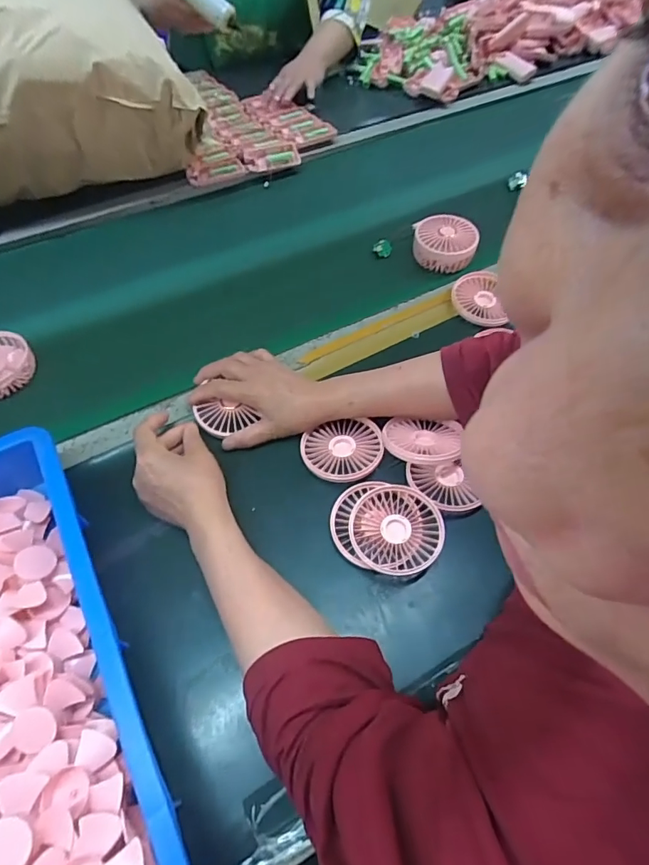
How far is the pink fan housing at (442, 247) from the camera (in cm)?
68.6
